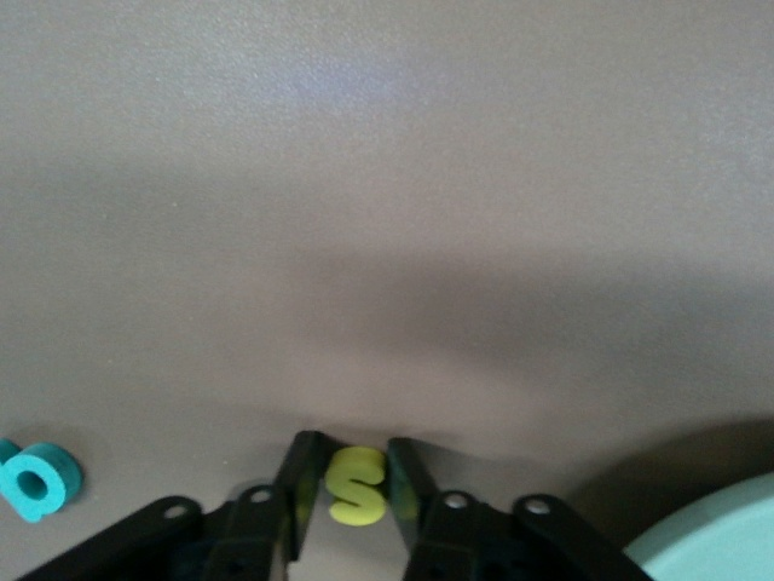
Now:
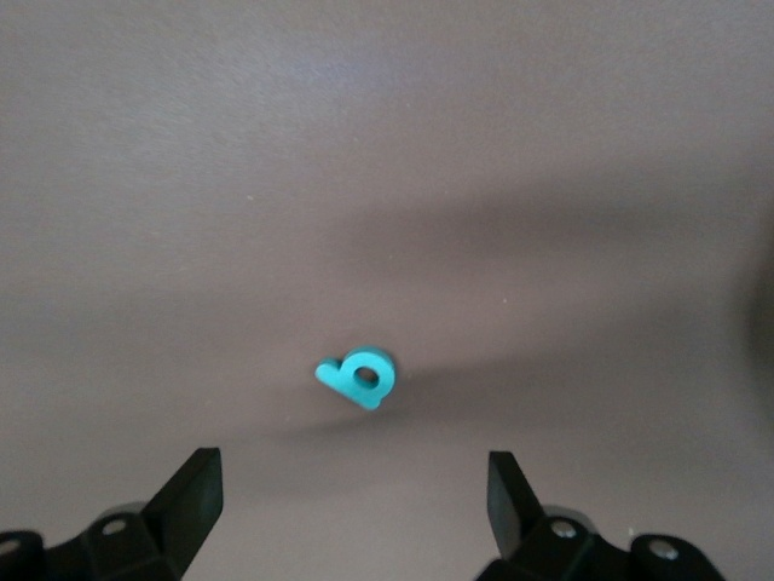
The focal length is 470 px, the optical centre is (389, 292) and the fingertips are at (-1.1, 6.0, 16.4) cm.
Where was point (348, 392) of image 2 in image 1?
[8, 494]
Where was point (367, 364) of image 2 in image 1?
[36, 471]
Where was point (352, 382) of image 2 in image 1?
[14, 484]
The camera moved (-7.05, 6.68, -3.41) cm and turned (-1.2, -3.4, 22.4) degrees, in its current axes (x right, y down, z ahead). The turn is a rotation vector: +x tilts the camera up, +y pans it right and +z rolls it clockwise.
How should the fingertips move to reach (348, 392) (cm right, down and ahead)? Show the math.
Match in image 1: (8, 494)
Lens distortion: small
With the camera's turn undone = (8, 494) rotated by (1.2, 3.4, -22.4) degrees = (152, 593)
Shift in y = 593 - 392 = 201 px
Pixels from centre = 593 - 292 = 301 px
Depth = (focal length * move down - pixels from centre * move ahead) / shift = (470 * 6.68 - 301 * (-3.41)) / 201 = (3139.6 - (-1026.41)) / 201 = 4166.01 / 201 = 20.7 cm
Right of the camera = (x - centre x) * depth / focal length = (348 - 389) * 20.7 / 470 = -1.8 cm
Down from the camera = (y - centre y) * depth / focal length = (392 - 292) * 20.7 / 470 = 4.4 cm
Offset = (right, down, depth) - fingertips = (-1.8, 4.4, 20.7) - (-1.1, 6.0, 16.4) = (-0.7, -1.6, 4.3) cm
Would the fingertips close on that exact spot? no
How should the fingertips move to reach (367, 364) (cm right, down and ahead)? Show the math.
Match in image 1: (36, 471)
Lens distortion: small
With the camera's turn undone = (36, 471) rotated by (1.2, 3.4, -22.4) degrees = (167, 564)
Shift in x = 167 - 367 = -200 px
Pixels from centre = 167 - 389 = -222 px
Depth = (focal length * move right - pixels from centre * move ahead) / shift = (470 * (-7.05) - (-222) * (-3.41)) / (-200) = (-3313.5 - 757.02) / (-200) = -4070.52 / (-200) = 20.4 cm
Right of the camera = (x - centre x) * depth / focal length = (367 - 389) * 20.4 / 470 = -1.0 cm
Down from the camera = (y - centre y) * depth / focal length = (364 - 292) * 20.4 / 470 = 3.1 cm
Offset = (right, down, depth) - fingertips = (-1.0, 3.1, 20.4) - (-1.1, 6.0, 16.4) = (0.1, -2.9, 4.0) cm
Would the fingertips close on that exact spot? no
